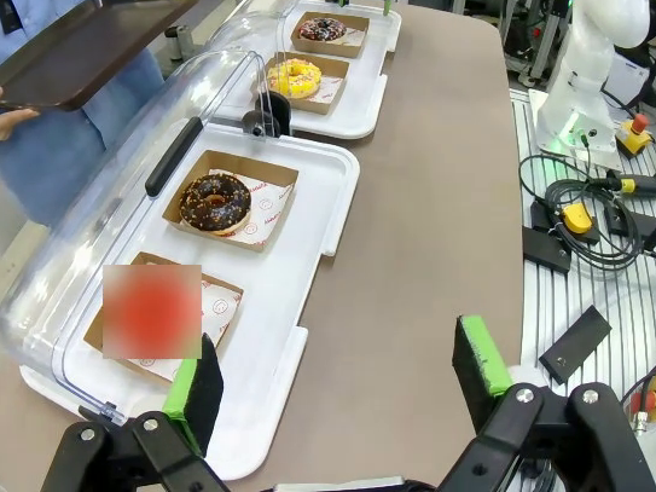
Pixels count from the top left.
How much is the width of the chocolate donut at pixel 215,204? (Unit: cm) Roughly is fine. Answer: About 9 centimeters.
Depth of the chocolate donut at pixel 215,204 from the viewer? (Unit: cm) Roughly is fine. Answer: About 54 centimeters.
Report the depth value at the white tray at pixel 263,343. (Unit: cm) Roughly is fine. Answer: About 45 centimeters.
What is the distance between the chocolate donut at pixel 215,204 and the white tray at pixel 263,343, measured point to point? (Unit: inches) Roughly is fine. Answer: About 7 inches.
